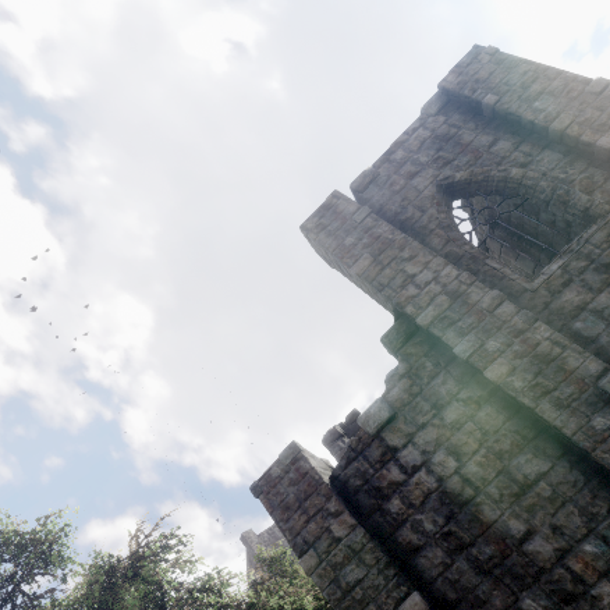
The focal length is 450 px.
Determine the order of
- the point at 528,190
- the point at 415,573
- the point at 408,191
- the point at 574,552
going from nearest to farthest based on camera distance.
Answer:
the point at 574,552
the point at 415,573
the point at 528,190
the point at 408,191

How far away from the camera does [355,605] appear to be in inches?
276

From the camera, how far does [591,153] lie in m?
9.26

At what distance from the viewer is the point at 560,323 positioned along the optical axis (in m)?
8.00

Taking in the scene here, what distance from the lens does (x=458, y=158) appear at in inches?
415

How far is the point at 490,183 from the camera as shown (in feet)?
33.4

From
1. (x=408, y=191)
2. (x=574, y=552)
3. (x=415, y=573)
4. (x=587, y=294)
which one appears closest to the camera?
(x=574, y=552)

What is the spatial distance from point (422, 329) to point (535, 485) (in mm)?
3357

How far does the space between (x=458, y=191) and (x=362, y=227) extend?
2302mm

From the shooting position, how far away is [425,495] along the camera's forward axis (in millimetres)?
7592

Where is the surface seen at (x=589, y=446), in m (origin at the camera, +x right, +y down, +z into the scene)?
(4.34, 2.18, 6.70)

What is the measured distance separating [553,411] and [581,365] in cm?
88

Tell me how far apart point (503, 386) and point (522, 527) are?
2.26 m

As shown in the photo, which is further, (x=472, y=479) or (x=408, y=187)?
(x=408, y=187)

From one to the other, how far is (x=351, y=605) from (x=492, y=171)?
9.02 metres

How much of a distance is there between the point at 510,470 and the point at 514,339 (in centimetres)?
224

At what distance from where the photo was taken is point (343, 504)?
7.83 m

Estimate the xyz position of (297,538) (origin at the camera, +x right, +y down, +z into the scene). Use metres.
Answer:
(-0.13, 4.36, 7.87)

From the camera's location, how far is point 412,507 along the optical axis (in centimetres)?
758

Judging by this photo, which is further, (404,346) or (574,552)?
(404,346)

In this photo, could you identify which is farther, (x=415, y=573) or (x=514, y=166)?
(x=514, y=166)

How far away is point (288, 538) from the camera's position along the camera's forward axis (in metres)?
7.93

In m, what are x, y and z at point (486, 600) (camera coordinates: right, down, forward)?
(2.86, 4.65, 6.59)
